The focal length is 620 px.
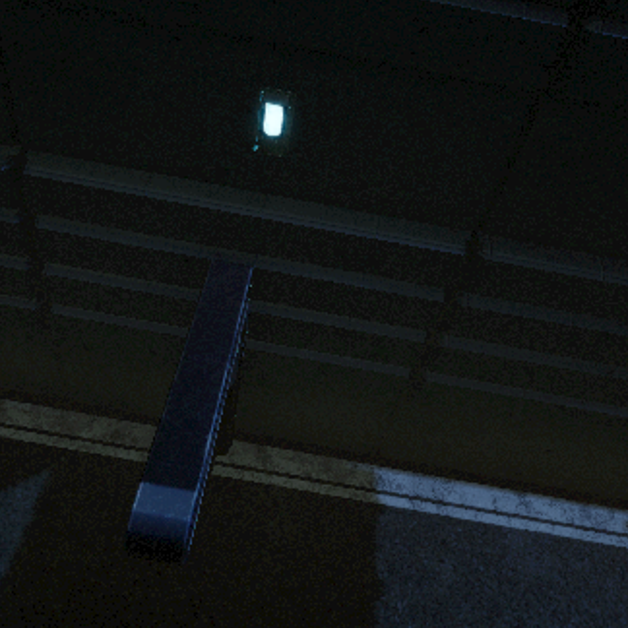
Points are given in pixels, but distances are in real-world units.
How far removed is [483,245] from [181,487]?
463 cm

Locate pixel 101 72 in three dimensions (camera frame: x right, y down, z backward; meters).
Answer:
(-2.42, -2.75, -6.65)

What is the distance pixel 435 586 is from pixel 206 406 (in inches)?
251

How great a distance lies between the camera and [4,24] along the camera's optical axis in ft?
20.7

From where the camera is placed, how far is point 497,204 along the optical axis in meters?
7.57

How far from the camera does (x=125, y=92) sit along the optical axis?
683 cm

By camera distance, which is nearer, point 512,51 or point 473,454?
point 512,51

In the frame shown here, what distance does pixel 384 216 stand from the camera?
8.11m

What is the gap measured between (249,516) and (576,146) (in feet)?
27.1

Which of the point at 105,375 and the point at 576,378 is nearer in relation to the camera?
the point at 576,378

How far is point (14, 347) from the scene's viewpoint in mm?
11131

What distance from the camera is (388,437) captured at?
1207cm

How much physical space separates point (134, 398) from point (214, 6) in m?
8.07

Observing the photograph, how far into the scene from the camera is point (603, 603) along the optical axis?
1175cm

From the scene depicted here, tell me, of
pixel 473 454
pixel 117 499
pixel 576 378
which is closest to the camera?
pixel 576 378

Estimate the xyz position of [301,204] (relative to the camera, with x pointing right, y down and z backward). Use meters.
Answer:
(-0.16, -1.47, -8.00)

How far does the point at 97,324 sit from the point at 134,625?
4520 mm

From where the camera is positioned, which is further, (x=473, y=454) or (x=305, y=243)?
(x=473, y=454)

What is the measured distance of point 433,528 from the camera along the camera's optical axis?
12.1 meters

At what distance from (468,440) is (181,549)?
6.80m

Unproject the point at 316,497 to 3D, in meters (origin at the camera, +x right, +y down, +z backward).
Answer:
(0.05, 3.17, -12.05)

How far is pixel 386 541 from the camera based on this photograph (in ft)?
38.7

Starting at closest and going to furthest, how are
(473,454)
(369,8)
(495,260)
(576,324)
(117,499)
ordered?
(369,8) < (495,260) < (576,324) < (117,499) < (473,454)
